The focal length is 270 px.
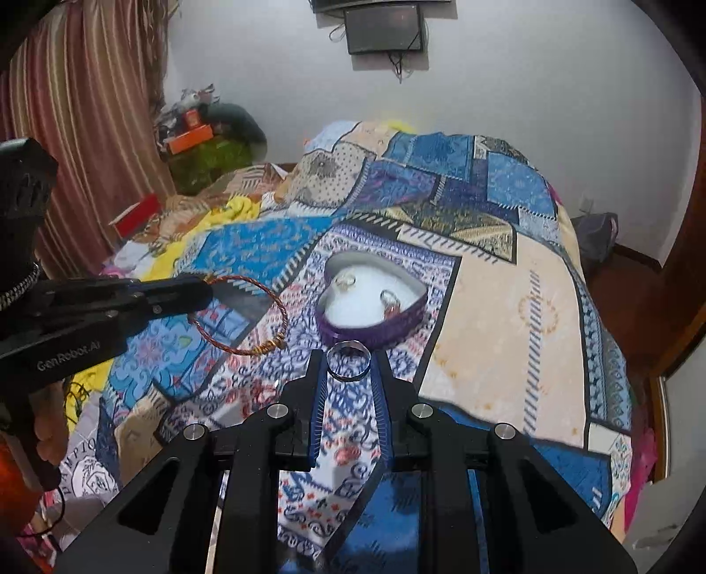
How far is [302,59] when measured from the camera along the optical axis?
3.779ft

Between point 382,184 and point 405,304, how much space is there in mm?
477

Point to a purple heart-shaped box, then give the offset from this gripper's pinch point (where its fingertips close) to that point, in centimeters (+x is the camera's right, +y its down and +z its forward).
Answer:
[370, 304], offset (2.2, -2.5, 10.6)

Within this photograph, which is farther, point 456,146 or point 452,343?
point 456,146

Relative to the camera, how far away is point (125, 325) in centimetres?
8.8

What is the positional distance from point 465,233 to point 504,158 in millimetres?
500

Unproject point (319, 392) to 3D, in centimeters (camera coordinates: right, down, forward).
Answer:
(-0.9, 3.5, 9.0)

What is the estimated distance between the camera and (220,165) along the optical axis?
146.5cm

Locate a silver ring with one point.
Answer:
(347, 360)

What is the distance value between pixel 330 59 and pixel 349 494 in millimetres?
1734

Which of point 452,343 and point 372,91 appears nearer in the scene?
point 452,343

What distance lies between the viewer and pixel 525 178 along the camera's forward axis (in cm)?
57.6

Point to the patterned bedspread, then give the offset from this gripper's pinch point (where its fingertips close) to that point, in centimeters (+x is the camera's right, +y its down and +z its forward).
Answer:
(485, 283), offset (15.9, -4.6, 15.0)

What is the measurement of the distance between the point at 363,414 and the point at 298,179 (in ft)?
2.23

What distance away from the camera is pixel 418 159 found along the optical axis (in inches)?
27.46

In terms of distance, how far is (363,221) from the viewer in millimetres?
350

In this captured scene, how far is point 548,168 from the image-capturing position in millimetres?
1083

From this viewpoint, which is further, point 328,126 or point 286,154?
point 286,154

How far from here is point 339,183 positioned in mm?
652

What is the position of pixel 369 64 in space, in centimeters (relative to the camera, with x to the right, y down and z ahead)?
(13.9, -121.8, 108.3)
